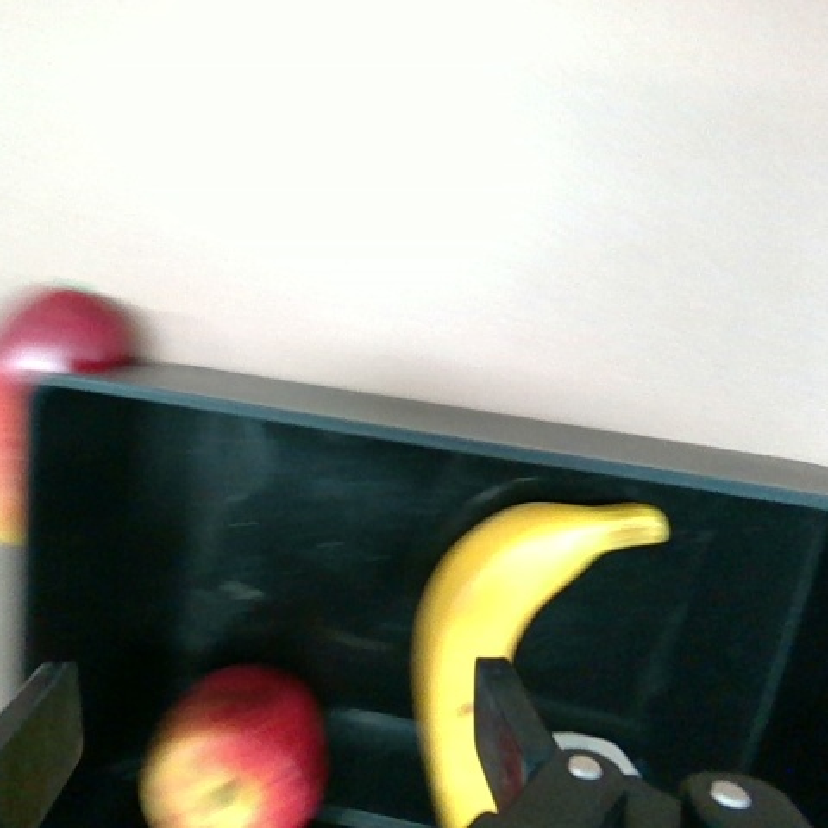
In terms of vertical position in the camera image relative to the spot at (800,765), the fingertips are further up.
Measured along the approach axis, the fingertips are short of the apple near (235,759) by 0.110 m.
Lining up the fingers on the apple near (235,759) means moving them 0.027 m to the left and 0.091 m down.
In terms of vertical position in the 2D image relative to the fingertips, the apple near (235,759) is further down.
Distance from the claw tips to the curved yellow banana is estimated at 0.145 m.
